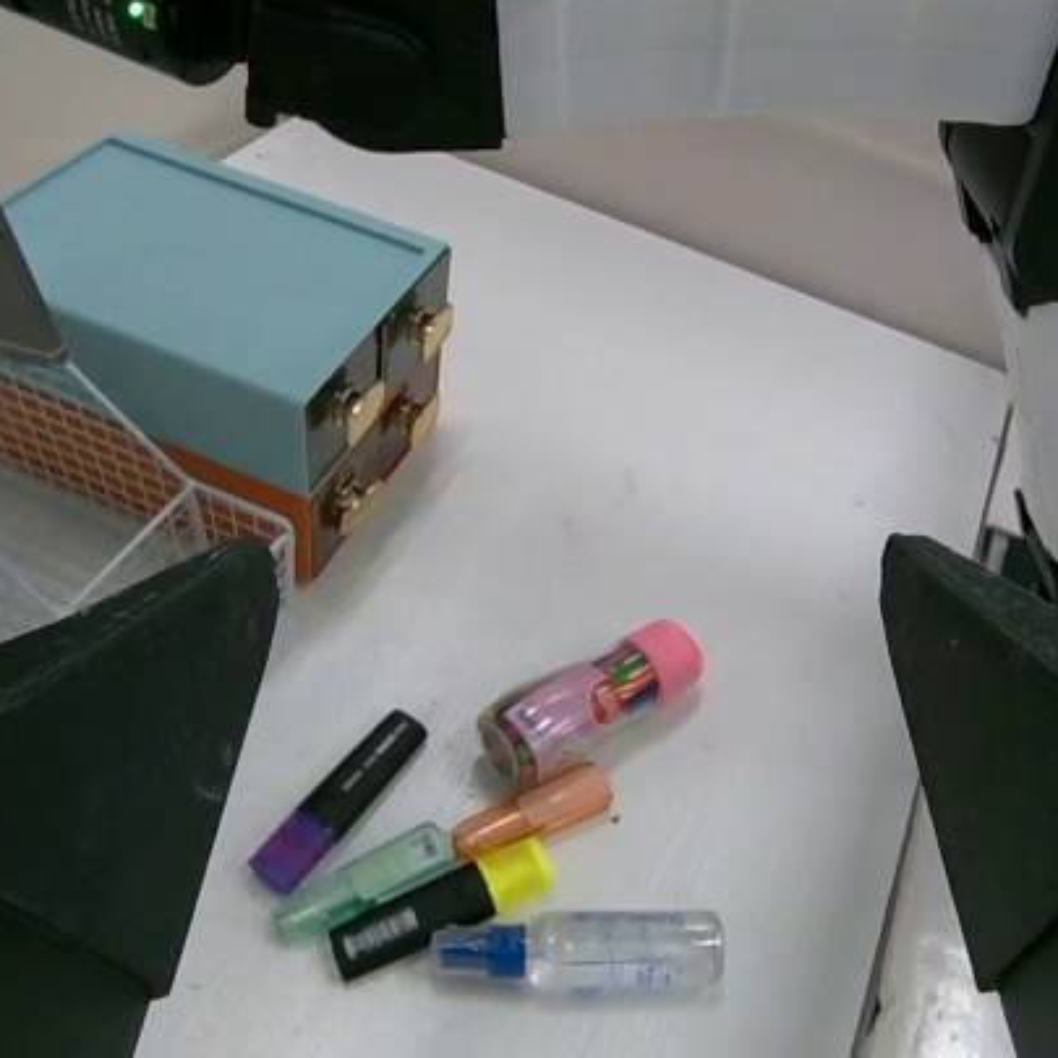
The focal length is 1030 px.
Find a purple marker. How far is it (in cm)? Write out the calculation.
Position in the image: (351, 790)
Edge pixels: (264, 881), (415, 721)
Apparent size = √((415 - 264)² + (881 - 721)²) = 220 px
Real size ≈ 10.3 cm
Depth = focal length · real size / apparent size = 1030 · 10.3 / 220 = 48.2 cm
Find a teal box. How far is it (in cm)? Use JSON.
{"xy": [246, 314], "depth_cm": 53.9}
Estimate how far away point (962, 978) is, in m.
0.50
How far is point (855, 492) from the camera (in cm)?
73.4
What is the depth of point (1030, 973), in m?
0.10
